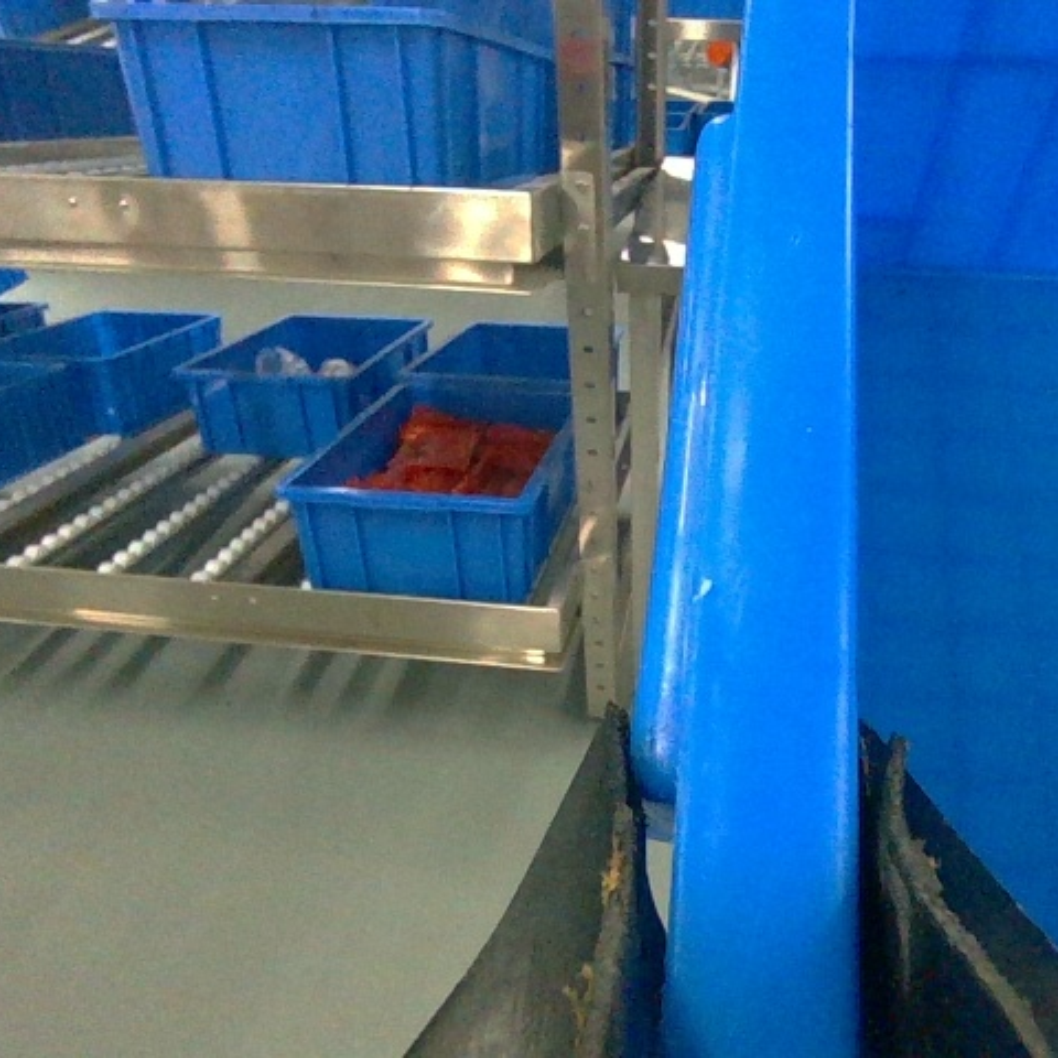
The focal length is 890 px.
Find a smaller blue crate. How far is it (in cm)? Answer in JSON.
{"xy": [278, 417], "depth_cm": 168.2}
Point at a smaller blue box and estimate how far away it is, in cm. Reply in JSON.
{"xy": [122, 358], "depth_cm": 177.0}
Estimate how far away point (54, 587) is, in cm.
126.7
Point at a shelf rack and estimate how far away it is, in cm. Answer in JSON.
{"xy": [69, 203], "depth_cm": 92.3}
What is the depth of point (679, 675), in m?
0.079
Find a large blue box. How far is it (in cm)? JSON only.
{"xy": [1, 89], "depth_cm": 141.5}
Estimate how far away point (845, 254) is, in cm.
9.7
